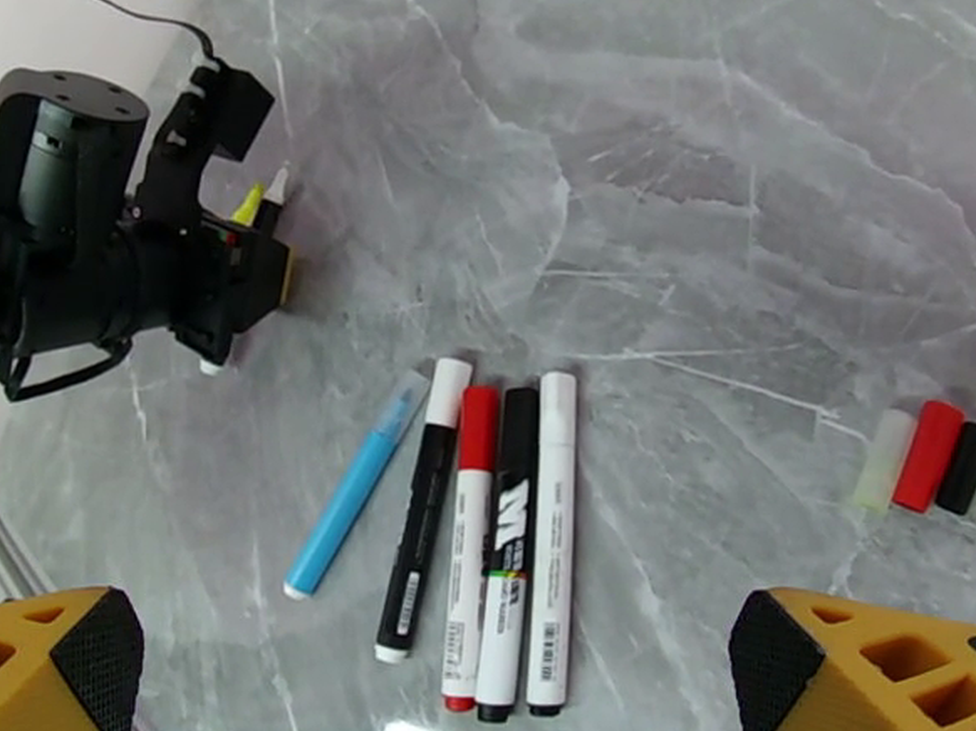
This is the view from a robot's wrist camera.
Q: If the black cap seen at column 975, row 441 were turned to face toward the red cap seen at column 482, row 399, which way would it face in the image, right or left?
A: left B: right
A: A
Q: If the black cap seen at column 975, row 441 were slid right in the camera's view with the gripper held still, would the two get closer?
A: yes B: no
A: B
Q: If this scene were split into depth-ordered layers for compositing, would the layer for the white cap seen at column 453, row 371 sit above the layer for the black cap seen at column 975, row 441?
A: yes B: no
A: B
